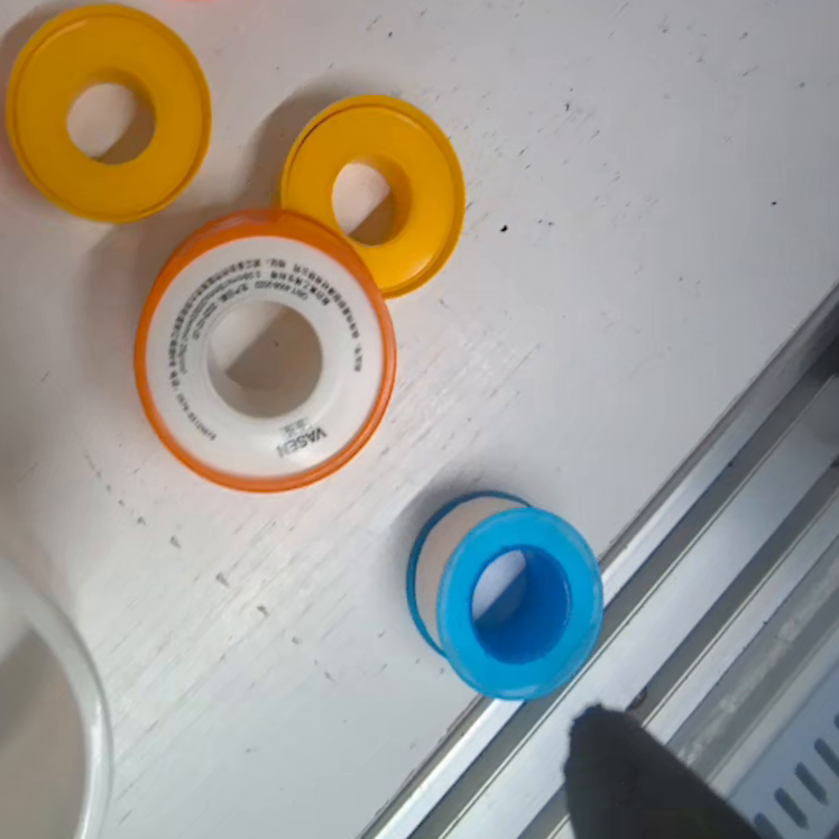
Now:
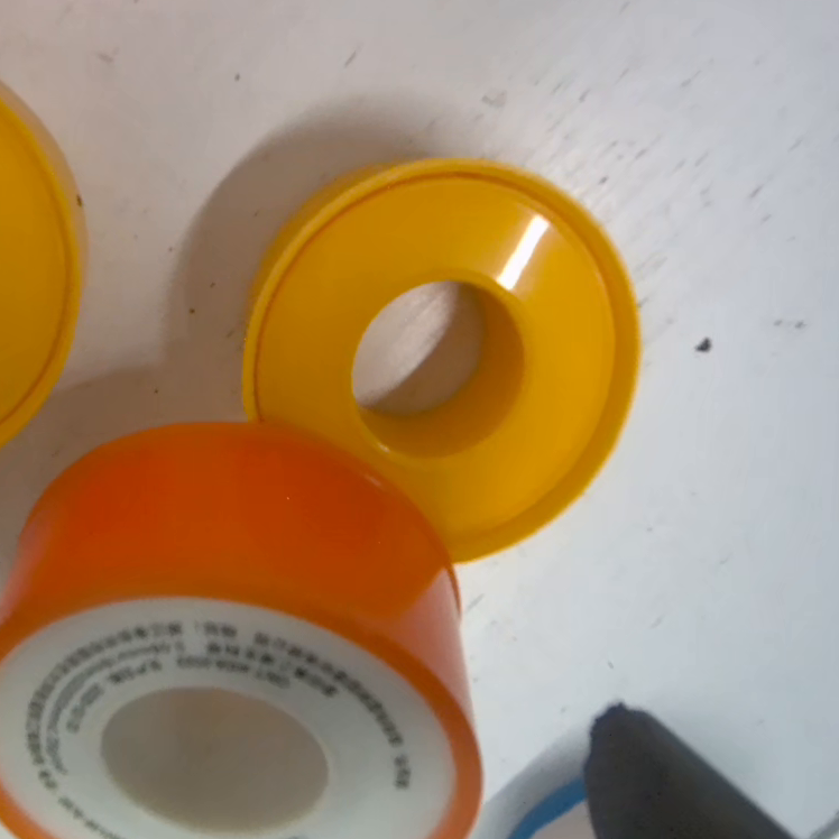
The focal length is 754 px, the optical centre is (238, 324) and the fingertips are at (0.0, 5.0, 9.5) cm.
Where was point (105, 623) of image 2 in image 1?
[225, 258]
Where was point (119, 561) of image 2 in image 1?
[232, 228]
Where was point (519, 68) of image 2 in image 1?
[406, 81]
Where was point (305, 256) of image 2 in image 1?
[309, 137]
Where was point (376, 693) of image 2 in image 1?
[348, 302]
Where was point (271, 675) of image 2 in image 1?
[299, 291]
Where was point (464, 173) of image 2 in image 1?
[382, 105]
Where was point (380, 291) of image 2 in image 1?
[343, 158]
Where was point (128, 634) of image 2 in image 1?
[234, 266]
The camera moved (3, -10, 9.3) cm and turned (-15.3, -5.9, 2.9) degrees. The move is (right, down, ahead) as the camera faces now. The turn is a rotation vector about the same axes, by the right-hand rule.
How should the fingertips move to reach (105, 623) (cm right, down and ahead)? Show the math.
Match in image 1: (225, 258)
Lens distortion: small
Corrected for the turn = (225, 258) rotated by (15.3, 5.9, -2.9) degrees = (296, 43)
Shift in y = 43 − 623 = -580 px
Pixels from centre = 43 − 324 = -281 px
Depth = (focal length × move down − pixels from centre × move ahead) / shift = (754 × (-10) − (-281) × 9.3) / (-580) = (-7540 − (-2613.3)) / (-580) = -4926.7 / (-580) = 8.5 cm
Right of the camera ≈ -1.5 cm
Down from the camera ≈ 3.2 cm
Offset = (right, down, depth) − fingertips = (-1.5, 3.2, 8.5) − (0.0, 5.0, 9.5) = (-1.5, -1.8, -1.0) cm
Between the fingers? no
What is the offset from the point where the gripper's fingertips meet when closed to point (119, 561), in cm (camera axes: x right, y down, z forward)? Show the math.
Match in image 1: (232, 228)
Lens distortion: small
Corrected for the turn = (232, 228) rotated by (15.3, 5.9, -2.9) degrees = (302, 8)
Shift in y = 8 − 561 = -553 px
Pixels from centre = 8 − 324 = -316 px
Depth = (focal length × move down − pixels from centre × move ahead) / shift = (754 × (-10) − (-316) × 9.3) / (-553) = (-7540 − (-2938.8)) / (-553) = -4601.2 / (-553) = 8.3 cm
Right of the camera ≈ -1.3 cm
Down from the camera ≈ 2.4 cm
Offset = (right, down, depth) − fingertips = (-1.3, 2.4, 8.3) − (0.0, 5.0, 9.5) = (-1.3, -2.6, -1.2) cm
Between the fingers? no
